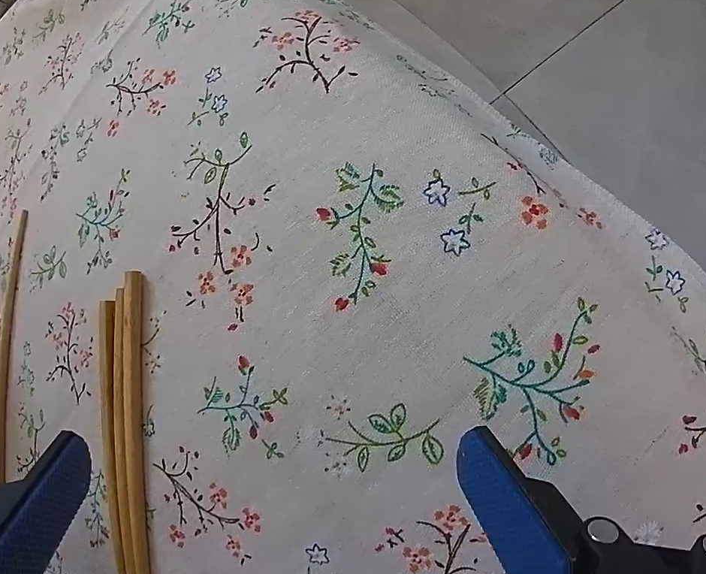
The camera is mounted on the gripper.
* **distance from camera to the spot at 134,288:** 19.7 cm.
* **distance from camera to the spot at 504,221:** 14.7 cm.
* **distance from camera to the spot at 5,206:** 26.5 cm.
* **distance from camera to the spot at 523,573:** 7.7 cm.
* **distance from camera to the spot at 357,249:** 16.6 cm.
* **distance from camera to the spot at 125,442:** 19.2 cm.
